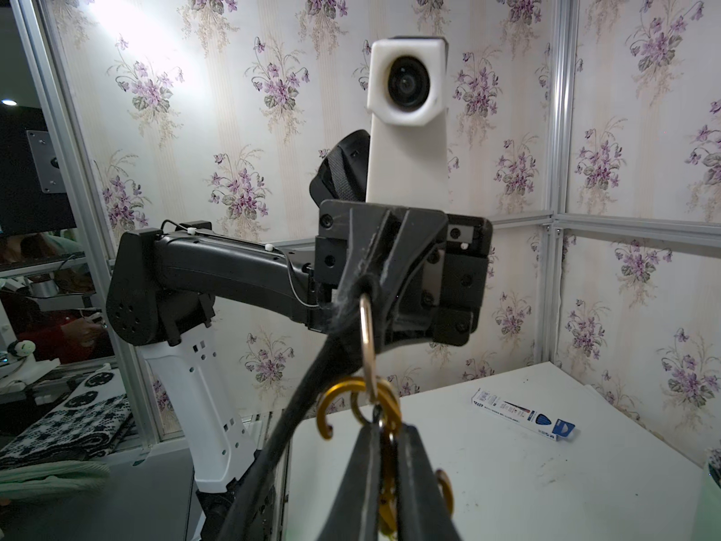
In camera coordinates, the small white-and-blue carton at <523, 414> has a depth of 24.5 inches.
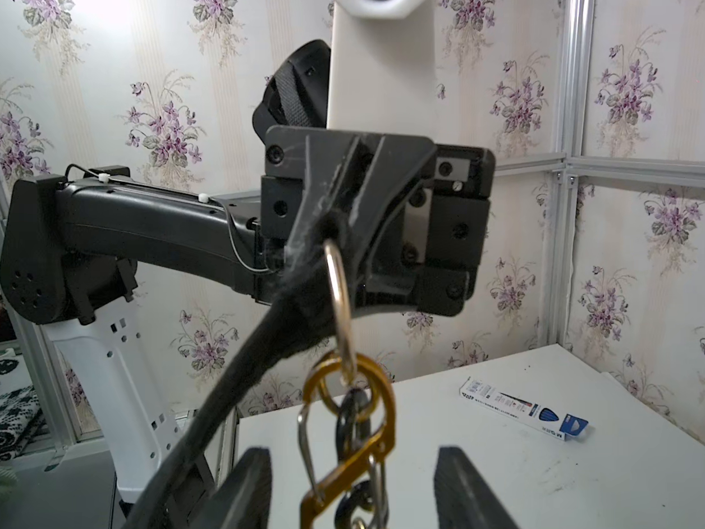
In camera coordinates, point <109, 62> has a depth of 22.2 inches.
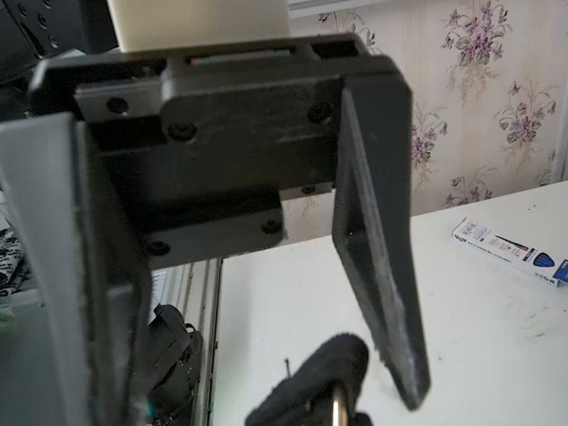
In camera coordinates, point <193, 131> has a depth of 4.9 inches.
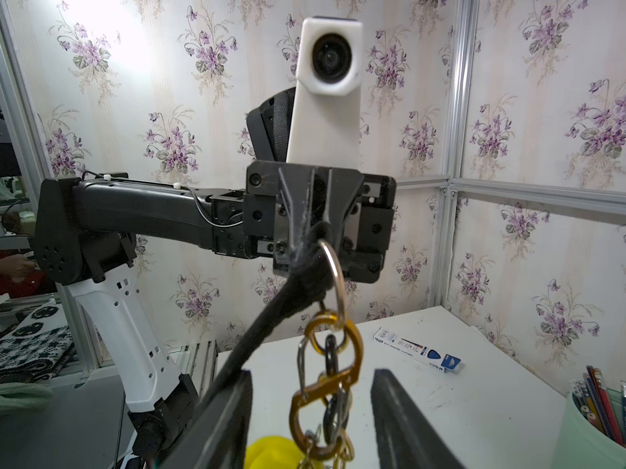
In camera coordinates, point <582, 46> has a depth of 19.7 inches.
